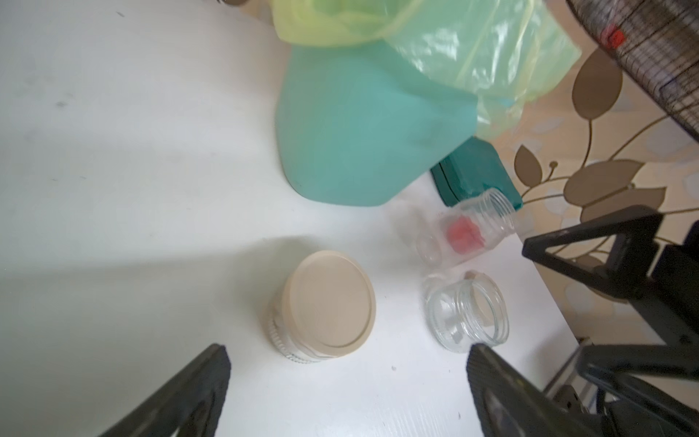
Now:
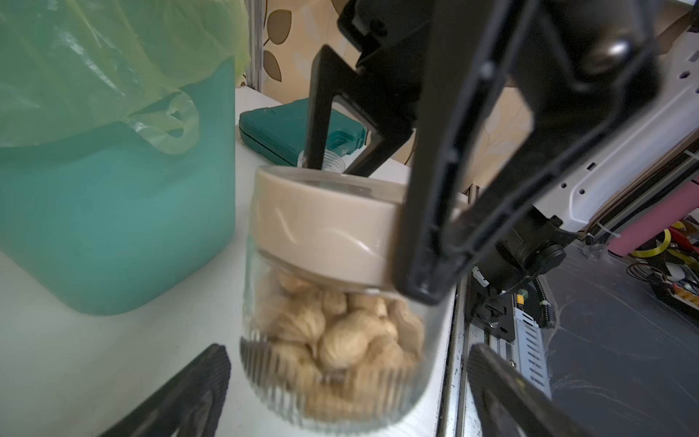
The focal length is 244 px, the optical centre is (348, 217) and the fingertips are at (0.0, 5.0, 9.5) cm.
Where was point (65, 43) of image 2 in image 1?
[500, 33]
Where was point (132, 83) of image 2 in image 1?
[506, 78]
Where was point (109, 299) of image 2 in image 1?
[306, 183]
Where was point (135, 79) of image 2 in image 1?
[510, 76]
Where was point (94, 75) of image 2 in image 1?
[492, 59]
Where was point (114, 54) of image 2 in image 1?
[516, 55]
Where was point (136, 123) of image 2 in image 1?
[480, 102]
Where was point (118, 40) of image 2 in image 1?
[524, 47]
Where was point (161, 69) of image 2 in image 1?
[530, 82]
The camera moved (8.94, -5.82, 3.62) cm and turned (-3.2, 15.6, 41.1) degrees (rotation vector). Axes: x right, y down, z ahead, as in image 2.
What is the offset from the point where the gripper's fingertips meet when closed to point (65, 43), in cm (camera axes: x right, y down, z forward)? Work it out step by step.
Match in image 1: (500, 33)
Lens distortion: small
Corrected for the turn = (500, 33) rotated by (3.2, -15.6, -41.1) degrees = (274, -12)
Parallax in x = 274 − 65 = 209 px
Pixels from centre = 274 − 348 = -74 px
Depth = (focal length × move right − pixels from centre × move ahead) ÷ parallax = (244 × 8.94 − (-74) × 3.62) ÷ 209 = (2181.36 − (-267.88)) ÷ 209 = 2449.24 ÷ 209 = 11.7 cm
Right of the camera ≈ -13.6 cm
Down from the camera ≈ -7.8 cm
From the fingertips = (right, down, depth) − fingertips = (-13.6, -7.8, 11.7) − (0.0, 5.0, 9.5) = (-13.6, -12.8, 2.2) cm
If I closed now, would that point be between the fingertips? no
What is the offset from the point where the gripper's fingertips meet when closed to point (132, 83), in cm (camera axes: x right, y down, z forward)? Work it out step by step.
Match in image 1: (506, 78)
Lens distortion: small
Corrected for the turn = (506, 78) rotated by (3.2, -15.6, -41.1) degrees = (309, 24)
Parallax in x = 309 − 132 = 177 px
Pixels from centre = 309 − 348 = -39 px
Depth = (focal length × move right − pixels from centre × move ahead) ÷ parallax = (244 × 8.94 − (-39) × 3.62) ÷ 177 = (2181.36 − (-141.18)) ÷ 177 = 2322.54 ÷ 177 = 13.1 cm
Right of the camera ≈ -11.7 cm
Down from the camera ≈ -6.8 cm
From the fingertips = (right, down, depth) − fingertips = (-11.7, -6.8, 13.1) − (0.0, 5.0, 9.5) = (-11.7, -11.8, 3.6) cm
If I closed now, would that point be between the fingertips? no
